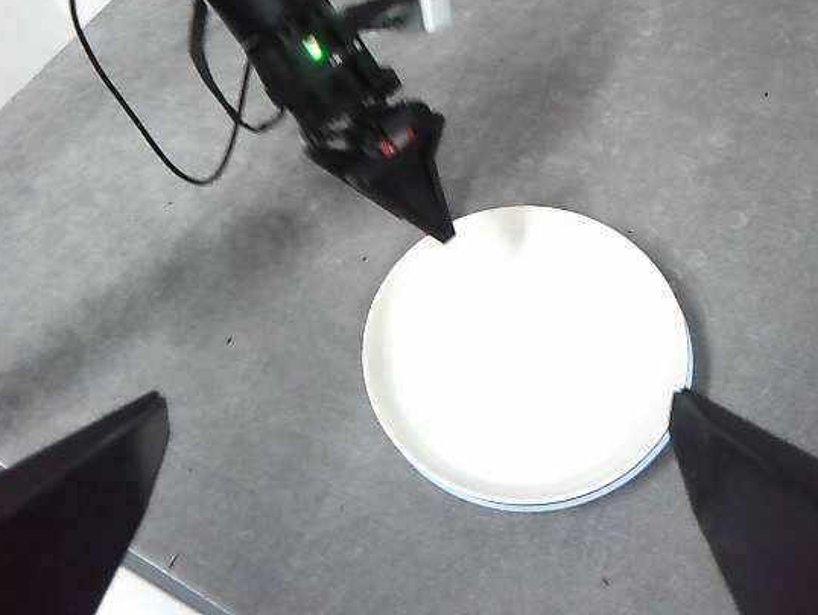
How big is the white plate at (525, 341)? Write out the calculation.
Real size ≈ 20.1 cm
Opposite edges: (385, 430), (669, 287)
Size in the image = sqrt((669 - 385)^2 + (430 - 287)^2) = 318 px
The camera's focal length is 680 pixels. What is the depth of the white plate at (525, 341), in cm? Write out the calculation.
Depth = focal length * real size / size in the image = 680 * 20.1 / 318 = 43.0 cm
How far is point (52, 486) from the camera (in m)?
0.090
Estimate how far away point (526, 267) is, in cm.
48.8
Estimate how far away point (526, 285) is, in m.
0.482
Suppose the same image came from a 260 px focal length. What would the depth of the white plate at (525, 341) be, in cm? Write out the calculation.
Depth = focal length * real size / size in the image = 260 * 20.1 / 318 = 16.4 cm
